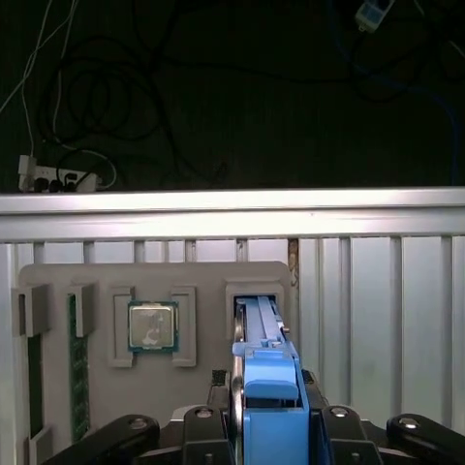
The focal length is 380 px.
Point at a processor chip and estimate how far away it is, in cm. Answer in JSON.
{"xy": [151, 319], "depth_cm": 27.8}
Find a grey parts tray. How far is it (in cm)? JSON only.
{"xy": [91, 382], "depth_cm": 29.1}
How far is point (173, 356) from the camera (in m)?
0.283
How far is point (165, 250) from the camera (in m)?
0.298
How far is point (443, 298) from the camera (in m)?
0.298
